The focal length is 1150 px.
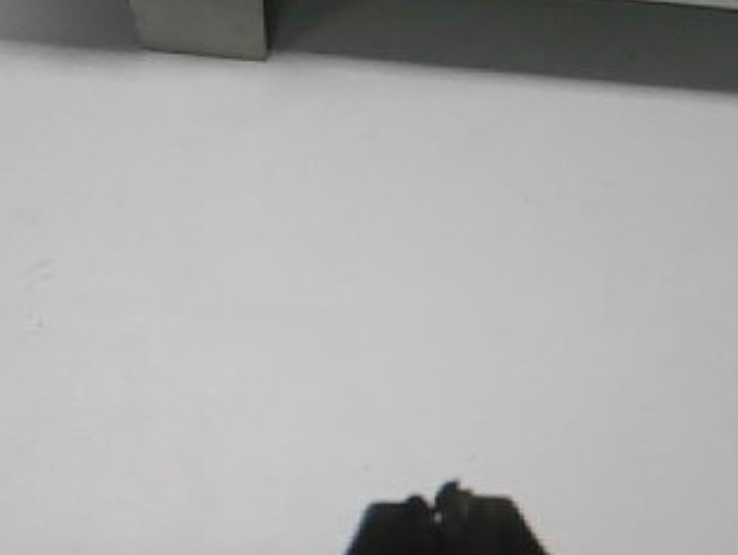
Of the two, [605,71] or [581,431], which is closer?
[581,431]

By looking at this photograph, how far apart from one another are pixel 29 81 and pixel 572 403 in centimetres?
16.9

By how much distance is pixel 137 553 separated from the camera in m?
0.289

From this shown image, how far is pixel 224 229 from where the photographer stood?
0.310 m

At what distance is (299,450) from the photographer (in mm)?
297

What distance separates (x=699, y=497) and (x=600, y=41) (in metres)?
0.131

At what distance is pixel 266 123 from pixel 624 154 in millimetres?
100

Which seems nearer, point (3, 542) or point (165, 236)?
point (3, 542)

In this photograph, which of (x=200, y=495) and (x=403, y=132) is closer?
(x=200, y=495)

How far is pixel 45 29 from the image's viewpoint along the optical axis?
0.321 m

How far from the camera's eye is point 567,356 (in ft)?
1.005

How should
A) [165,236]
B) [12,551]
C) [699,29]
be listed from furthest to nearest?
1. [699,29]
2. [165,236]
3. [12,551]

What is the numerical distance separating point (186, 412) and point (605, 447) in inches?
4.32

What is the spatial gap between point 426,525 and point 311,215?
20.4cm

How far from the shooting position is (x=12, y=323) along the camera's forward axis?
30.1 cm

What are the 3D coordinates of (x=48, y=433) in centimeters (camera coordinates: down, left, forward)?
(3.9, 8.1, 29.5)

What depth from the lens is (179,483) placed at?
294 mm

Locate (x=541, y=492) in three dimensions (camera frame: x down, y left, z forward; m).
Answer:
(0.056, -0.045, 0.297)

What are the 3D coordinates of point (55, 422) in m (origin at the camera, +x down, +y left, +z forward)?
(0.037, 0.079, 0.296)

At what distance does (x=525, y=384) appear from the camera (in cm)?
30.4

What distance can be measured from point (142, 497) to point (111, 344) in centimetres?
4.0

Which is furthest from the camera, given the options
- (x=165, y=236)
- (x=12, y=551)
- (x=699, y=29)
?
(x=699, y=29)

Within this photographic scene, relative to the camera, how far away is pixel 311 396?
30.1cm
